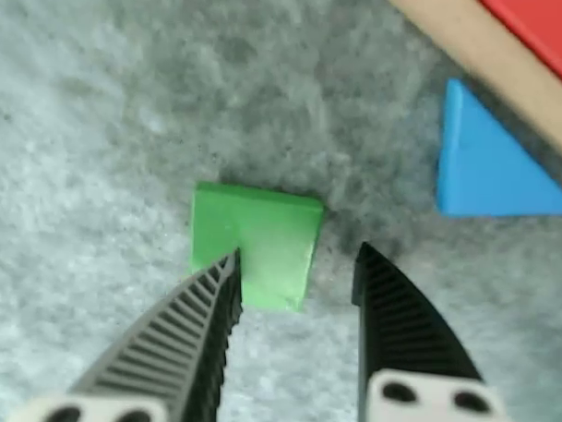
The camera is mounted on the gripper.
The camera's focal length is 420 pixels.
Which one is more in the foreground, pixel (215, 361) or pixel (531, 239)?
Pixel (215, 361).
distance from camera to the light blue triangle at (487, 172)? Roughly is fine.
Around 4 inches.
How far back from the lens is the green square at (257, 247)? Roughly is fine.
Around 5 inches.
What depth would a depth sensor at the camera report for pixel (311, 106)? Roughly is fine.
Around 4 inches.
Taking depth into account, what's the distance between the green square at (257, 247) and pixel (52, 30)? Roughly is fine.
Around 3 inches.
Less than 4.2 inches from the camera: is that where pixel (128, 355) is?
Yes.
